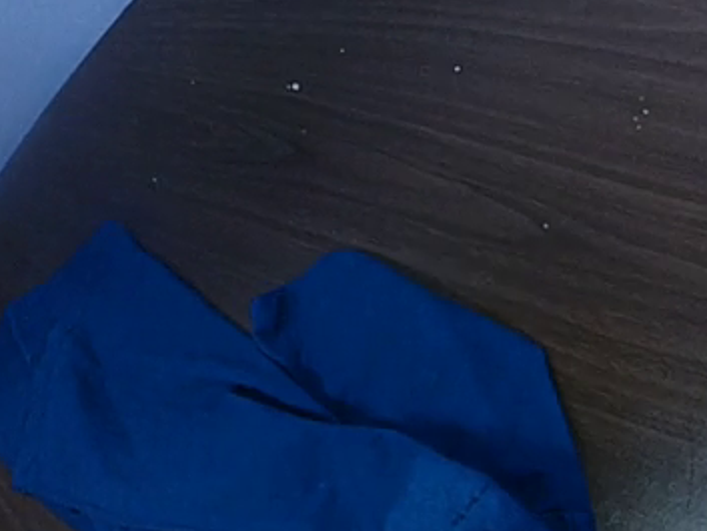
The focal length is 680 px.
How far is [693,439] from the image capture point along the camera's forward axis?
0.942 feet

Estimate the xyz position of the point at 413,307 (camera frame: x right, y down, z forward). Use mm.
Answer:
(34, 24, 386)

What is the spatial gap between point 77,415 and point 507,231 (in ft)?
1.045

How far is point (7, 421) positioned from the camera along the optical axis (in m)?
0.499

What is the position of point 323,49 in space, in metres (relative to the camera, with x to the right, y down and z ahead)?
(-0.027, -0.180, 0.549)

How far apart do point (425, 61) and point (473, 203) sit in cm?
14.2

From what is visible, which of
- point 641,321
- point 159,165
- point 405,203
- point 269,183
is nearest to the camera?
point 641,321

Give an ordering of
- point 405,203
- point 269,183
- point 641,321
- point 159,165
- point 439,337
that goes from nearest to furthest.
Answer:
point 641,321, point 439,337, point 405,203, point 269,183, point 159,165

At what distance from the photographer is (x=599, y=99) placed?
1.331ft

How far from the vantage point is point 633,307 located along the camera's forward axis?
0.333 m

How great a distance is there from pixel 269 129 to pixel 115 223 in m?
0.154

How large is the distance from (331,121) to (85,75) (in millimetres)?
387

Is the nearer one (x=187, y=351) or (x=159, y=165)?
(x=187, y=351)

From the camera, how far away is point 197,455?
0.382m

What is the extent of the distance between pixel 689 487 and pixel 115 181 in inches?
20.24

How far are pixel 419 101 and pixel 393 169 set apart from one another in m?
0.060

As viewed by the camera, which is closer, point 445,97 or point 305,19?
point 445,97

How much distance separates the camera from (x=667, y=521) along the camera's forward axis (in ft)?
0.901

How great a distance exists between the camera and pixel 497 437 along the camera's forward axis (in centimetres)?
32.7

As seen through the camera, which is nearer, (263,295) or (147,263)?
(263,295)

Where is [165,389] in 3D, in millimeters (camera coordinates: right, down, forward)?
(-124, 81, 431)

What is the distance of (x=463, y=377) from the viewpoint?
0.353m

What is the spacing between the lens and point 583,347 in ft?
1.099
